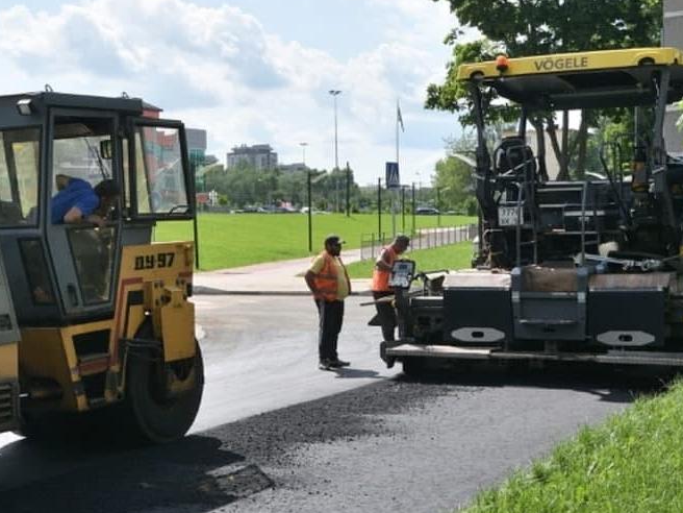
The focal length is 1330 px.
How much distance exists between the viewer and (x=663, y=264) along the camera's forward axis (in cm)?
1244

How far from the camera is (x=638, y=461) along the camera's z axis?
768 cm

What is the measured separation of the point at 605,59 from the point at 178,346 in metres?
5.48

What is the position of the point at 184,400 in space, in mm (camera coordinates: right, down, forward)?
(-1175, 1082, 9896)

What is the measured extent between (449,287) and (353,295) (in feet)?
45.9

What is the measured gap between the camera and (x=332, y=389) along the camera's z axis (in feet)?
42.1

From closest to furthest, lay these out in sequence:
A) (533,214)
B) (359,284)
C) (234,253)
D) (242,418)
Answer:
(242,418)
(533,214)
(359,284)
(234,253)

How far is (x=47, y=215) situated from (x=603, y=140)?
672cm

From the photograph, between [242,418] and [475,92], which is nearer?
[242,418]

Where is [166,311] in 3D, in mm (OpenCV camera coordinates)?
(-1268, 395, 9532)

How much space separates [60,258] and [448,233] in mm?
57412

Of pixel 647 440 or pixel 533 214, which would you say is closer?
pixel 647 440

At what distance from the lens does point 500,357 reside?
12610 mm

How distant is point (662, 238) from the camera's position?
12707 mm

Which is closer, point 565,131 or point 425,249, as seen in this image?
point 565,131

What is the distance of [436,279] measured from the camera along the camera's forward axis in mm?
13710

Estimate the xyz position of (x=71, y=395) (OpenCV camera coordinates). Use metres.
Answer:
(-1.77, 0.91, 8.62)

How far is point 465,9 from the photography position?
36.8m

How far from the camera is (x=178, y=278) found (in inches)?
383

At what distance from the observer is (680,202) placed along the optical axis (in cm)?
1294

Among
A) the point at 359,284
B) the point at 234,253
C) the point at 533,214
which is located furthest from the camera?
the point at 234,253

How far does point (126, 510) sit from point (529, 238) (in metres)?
6.66

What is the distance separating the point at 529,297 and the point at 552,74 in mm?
2298
